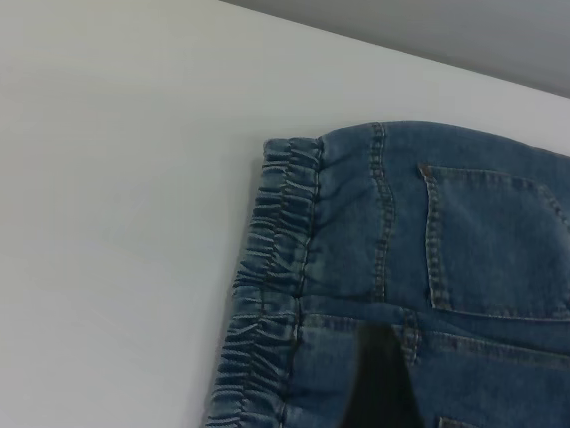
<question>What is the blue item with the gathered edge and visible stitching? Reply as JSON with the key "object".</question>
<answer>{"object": "denim pants or shorts"}</answer>
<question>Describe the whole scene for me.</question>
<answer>A blue denim garment with a gathered elastic waist and a stitched patch pocket is laid on a smooth white surface. A dark, out-of-focus shape, likely part of the gripper, pokes in from the bottom, and a grey area shows beyond the surface's far edge at the top.</answer>
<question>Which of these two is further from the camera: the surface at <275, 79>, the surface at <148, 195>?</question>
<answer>The surface at <275, 79>, I'd say.</answer>
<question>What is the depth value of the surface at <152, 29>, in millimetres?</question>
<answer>Around 466 mm.</answer>
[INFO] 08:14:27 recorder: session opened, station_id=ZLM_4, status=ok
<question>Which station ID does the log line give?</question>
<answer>The station ID is ZLM_4.</answer>
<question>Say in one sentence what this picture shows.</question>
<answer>A pair of blue denim bottoms with a gathered elastic waist lies on a plain white surface, with a blurry dark shape in front of it near the bottom.</answer>
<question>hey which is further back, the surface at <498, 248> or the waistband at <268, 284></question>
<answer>That would be the surface at <498, 248>.</answer>
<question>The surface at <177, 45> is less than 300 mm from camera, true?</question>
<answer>No.</answer>
